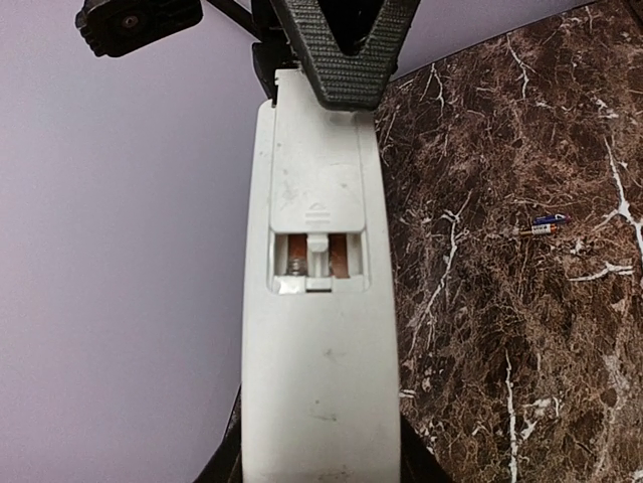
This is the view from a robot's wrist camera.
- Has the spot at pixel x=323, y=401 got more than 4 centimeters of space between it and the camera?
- yes
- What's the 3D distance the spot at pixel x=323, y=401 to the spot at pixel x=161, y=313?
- 57.1 centimeters
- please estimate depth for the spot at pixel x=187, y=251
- 60.6 centimeters
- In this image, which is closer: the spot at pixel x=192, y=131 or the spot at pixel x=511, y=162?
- the spot at pixel x=511, y=162
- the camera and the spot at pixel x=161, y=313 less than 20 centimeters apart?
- no
